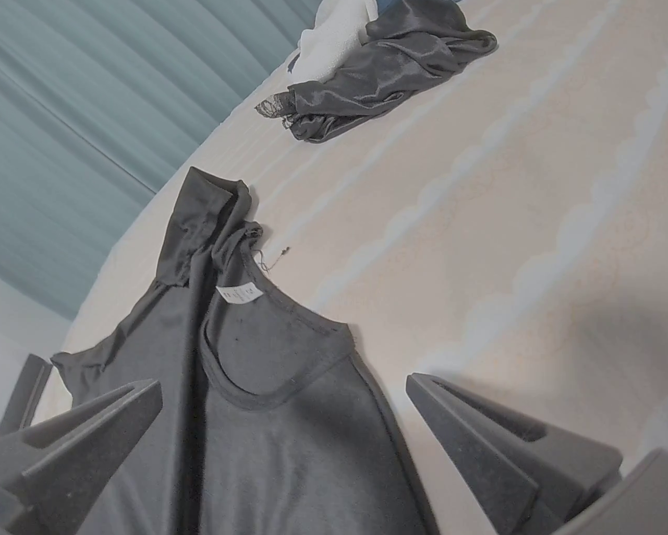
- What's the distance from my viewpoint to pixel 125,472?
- 16.4 cm
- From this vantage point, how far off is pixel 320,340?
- 14.6 cm
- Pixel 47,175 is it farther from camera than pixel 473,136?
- yes
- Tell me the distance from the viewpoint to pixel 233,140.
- 58.7 cm
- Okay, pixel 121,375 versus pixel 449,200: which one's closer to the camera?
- pixel 449,200
